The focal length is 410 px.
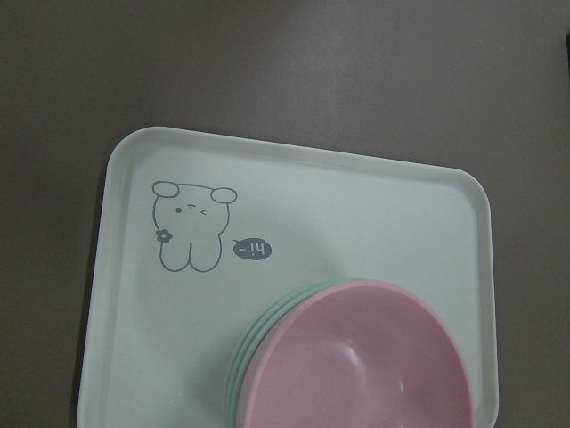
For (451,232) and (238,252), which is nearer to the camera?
(238,252)

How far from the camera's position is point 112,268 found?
273 mm

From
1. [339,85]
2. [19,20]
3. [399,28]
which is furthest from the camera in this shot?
[399,28]

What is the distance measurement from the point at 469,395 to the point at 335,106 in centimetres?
23.7

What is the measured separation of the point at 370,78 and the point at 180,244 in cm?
21.4

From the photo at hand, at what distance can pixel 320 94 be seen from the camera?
0.341m

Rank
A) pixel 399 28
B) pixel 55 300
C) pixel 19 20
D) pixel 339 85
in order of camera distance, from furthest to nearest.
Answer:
pixel 399 28, pixel 339 85, pixel 19 20, pixel 55 300

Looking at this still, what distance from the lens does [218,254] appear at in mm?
296

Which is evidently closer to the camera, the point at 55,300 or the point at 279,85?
the point at 55,300

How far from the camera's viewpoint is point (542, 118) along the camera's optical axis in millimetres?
409

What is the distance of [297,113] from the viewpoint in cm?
33.3

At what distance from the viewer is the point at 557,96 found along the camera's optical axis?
0.419 m

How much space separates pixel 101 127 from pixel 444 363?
0.288m

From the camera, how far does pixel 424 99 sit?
37.0 cm

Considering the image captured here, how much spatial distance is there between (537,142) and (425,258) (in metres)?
0.178

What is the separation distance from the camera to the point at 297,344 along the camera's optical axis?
0.907 ft

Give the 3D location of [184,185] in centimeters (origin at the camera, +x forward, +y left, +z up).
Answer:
(29.7, 7.2, 2.2)

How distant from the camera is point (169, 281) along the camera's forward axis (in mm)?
284

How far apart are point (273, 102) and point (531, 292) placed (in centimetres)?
28.4

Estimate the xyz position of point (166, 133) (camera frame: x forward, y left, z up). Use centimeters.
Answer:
(29.3, 8.4, 5.9)

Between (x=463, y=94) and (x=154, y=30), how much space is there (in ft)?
0.902

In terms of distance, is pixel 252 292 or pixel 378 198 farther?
pixel 378 198

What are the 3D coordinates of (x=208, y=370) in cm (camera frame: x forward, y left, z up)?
(28.1, 5.2, -10.4)
